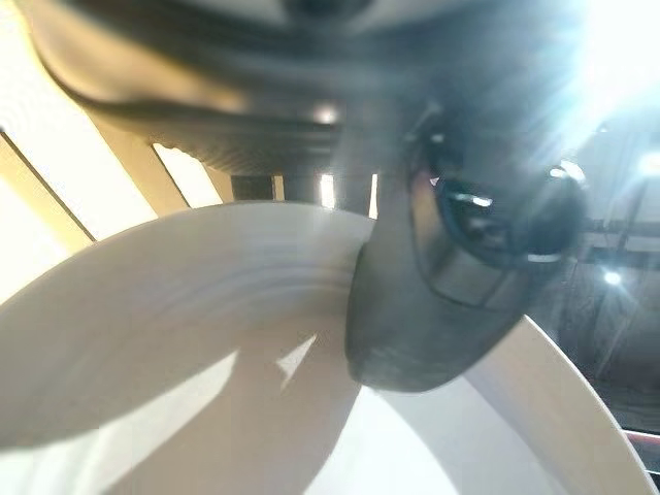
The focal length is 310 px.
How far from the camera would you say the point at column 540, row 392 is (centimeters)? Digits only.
8.8
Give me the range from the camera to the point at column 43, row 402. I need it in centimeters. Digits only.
7.7
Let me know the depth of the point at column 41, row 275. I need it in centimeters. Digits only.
7.4
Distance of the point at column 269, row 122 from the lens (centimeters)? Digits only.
7.0
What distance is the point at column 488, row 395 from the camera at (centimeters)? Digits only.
9.1
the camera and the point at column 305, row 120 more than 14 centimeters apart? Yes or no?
No.
